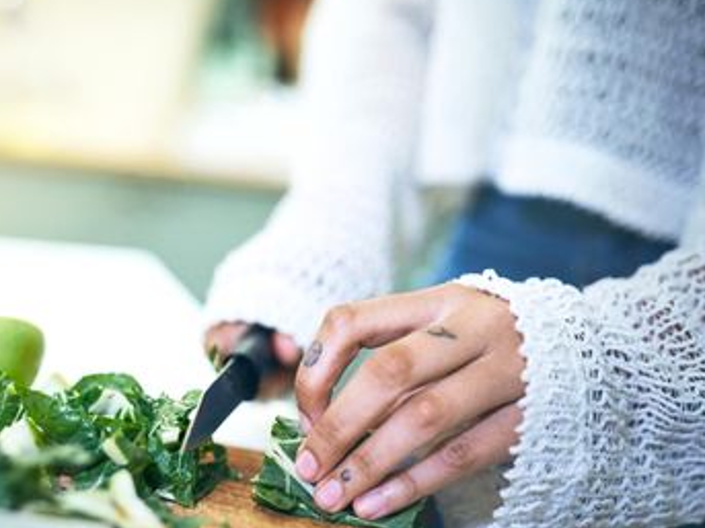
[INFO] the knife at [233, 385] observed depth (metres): 0.907
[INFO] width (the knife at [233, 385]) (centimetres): 2.9
